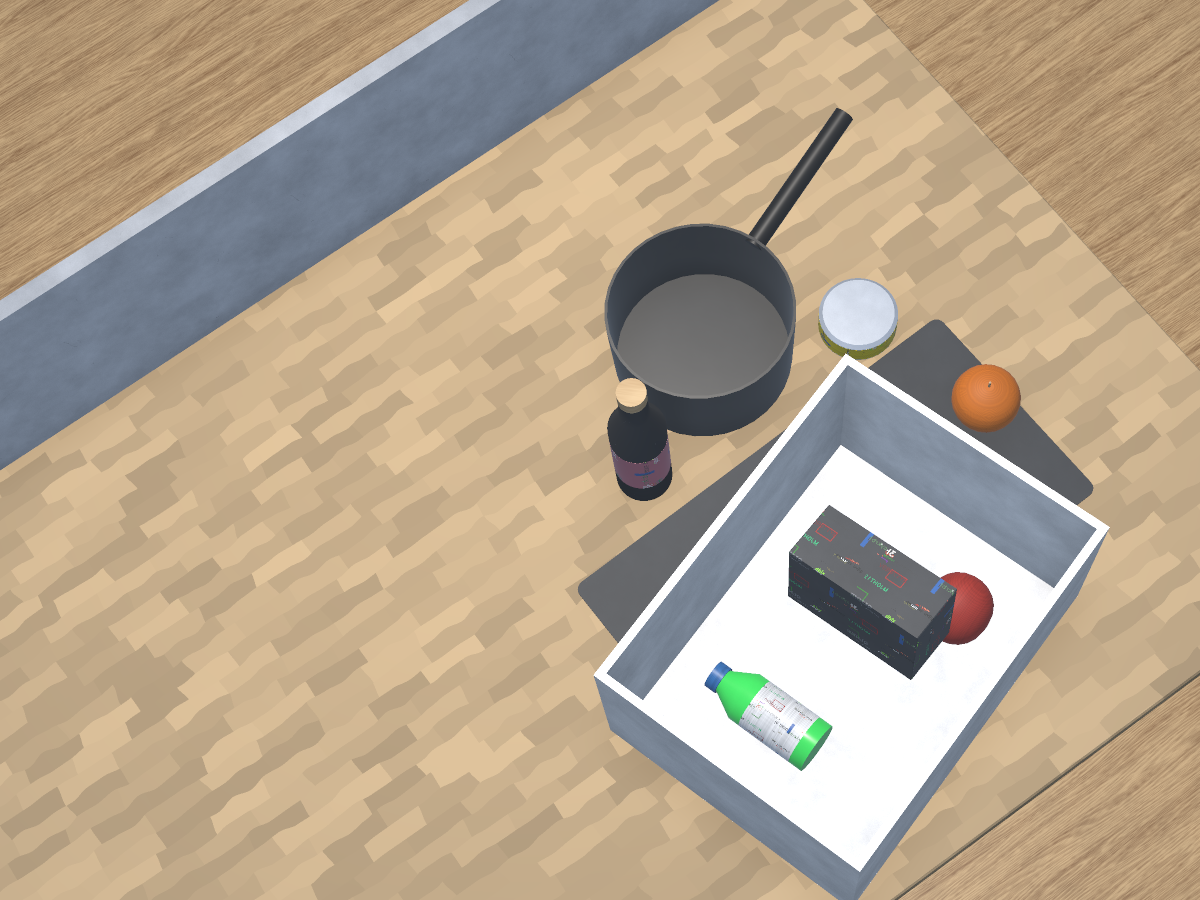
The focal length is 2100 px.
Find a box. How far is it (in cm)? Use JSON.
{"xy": [870, 591], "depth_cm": 199.0}
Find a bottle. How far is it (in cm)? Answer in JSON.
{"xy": [639, 443], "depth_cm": 209.0}
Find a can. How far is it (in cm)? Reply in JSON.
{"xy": [858, 318], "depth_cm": 225.0}
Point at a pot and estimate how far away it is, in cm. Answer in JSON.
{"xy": [712, 312], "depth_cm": 230.0}
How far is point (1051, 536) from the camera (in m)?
2.045
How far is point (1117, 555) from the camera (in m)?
2.172
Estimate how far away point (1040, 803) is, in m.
2.810
